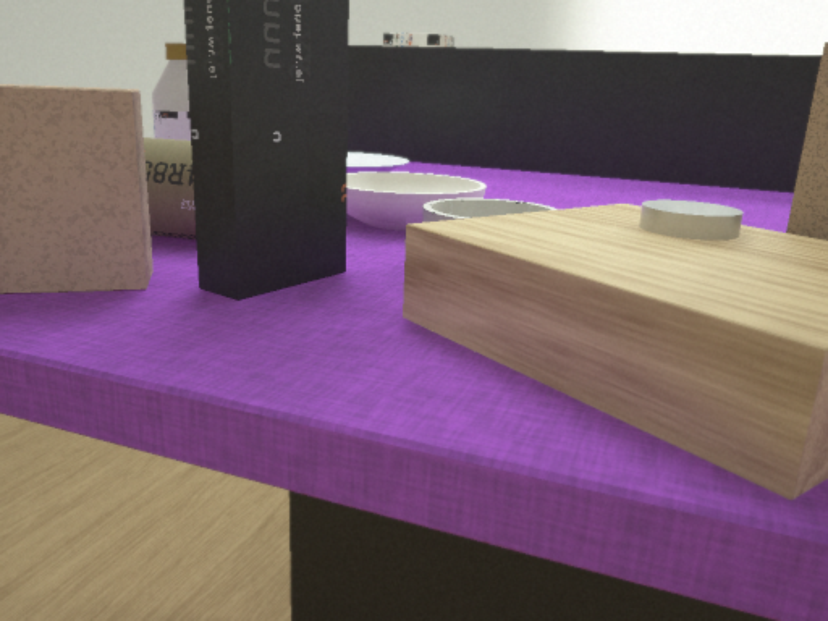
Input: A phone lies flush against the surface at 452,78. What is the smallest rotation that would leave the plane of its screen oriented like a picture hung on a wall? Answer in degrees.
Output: 0
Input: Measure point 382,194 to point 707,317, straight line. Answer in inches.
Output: 12.9
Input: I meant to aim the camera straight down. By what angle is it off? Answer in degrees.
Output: 72
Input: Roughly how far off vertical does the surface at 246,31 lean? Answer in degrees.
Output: 0
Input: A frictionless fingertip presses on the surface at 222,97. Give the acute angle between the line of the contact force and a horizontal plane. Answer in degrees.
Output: 0
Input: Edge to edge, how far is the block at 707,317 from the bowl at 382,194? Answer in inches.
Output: 5.3
